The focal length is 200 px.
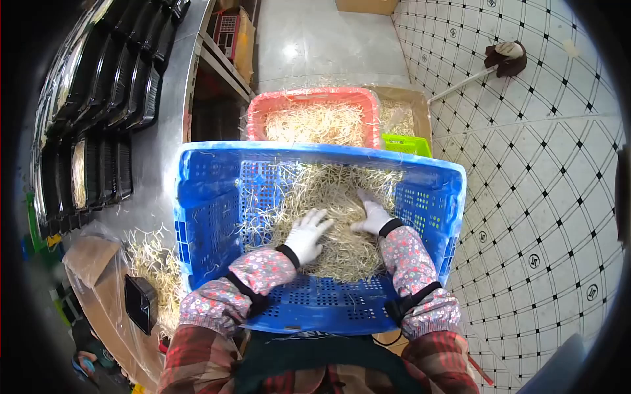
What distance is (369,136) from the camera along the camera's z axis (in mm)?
640

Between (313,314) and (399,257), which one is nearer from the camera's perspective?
(399,257)

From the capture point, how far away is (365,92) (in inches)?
23.60

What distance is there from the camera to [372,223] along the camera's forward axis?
0.461 m

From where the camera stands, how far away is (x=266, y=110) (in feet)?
2.235

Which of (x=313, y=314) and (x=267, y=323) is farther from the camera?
(x=313, y=314)

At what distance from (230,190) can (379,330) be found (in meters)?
0.558

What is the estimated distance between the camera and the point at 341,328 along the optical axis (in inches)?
14.96

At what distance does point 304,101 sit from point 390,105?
75.2cm

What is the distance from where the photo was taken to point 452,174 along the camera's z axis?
0.373 metres

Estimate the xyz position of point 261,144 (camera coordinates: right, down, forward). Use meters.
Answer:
(-0.102, -0.084, 0.317)

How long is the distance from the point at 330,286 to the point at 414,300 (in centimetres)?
29.5

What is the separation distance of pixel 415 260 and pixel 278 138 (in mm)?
599

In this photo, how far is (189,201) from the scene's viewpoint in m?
0.354

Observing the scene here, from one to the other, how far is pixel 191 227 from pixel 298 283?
13.78 inches

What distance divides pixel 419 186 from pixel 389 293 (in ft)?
1.050

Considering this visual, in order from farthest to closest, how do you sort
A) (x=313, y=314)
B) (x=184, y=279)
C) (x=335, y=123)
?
(x=335, y=123)
(x=313, y=314)
(x=184, y=279)

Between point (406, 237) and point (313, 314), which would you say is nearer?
point (406, 237)

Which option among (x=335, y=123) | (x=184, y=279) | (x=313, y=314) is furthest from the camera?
(x=335, y=123)

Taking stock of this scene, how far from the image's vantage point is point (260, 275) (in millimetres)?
328

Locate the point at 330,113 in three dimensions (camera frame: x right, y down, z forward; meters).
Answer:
(0.024, -0.289, 0.682)

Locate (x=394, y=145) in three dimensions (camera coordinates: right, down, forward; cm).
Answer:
(40.7, -27.9, 107.7)

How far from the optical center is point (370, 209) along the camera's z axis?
0.487 metres
